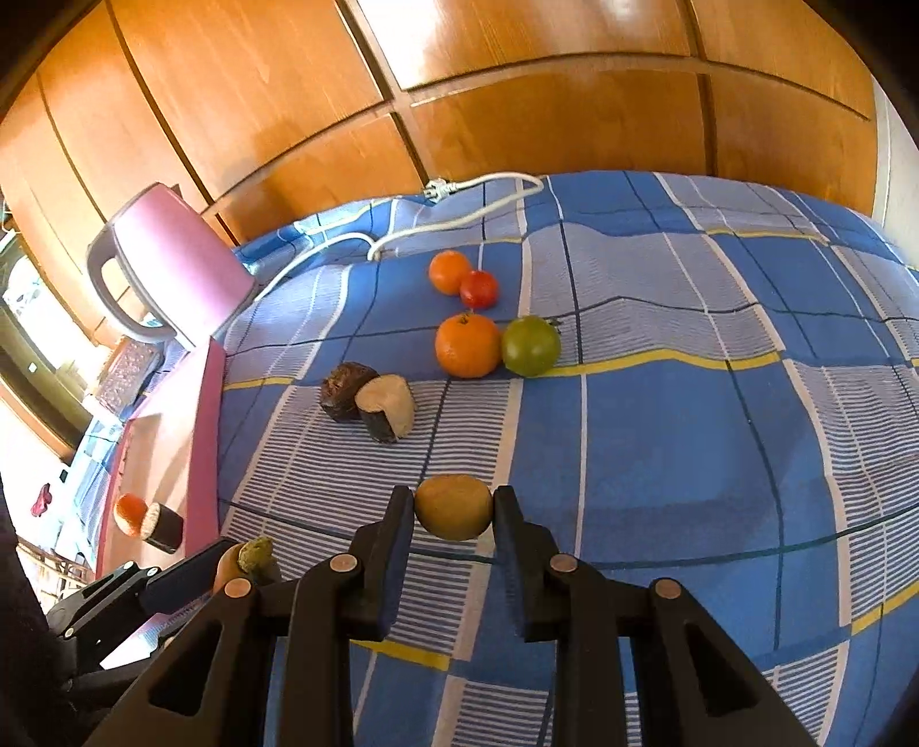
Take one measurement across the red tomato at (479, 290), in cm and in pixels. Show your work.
Real size ≈ 2.8 cm
Edge pixels: (459, 290), (499, 290)
Size in the image = 499 - 459 = 40 px
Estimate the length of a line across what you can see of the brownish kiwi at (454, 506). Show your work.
Real size ≈ 2.3 cm
Edge pixels: (454, 473), (454, 541)
Size in the image = 541 - 473 = 68 px
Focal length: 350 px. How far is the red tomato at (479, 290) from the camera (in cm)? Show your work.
Distance from the camera = focal length · real size / size in the image = 350 · 2.8 / 40 = 24.5 cm
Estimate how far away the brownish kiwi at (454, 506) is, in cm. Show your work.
Distance from the camera = focal length · real size / size in the image = 350 · 2.3 / 68 = 11.8 cm
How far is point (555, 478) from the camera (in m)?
0.153
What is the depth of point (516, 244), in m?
0.283
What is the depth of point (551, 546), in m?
0.087
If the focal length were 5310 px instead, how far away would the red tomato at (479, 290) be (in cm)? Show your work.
Distance from the camera = focal length · real size / size in the image = 5310 · 2.8 / 40 = 371.7 cm
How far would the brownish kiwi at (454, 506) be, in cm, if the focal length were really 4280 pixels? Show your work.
Distance from the camera = focal length · real size / size in the image = 4280 · 2.3 / 68 = 144.8 cm
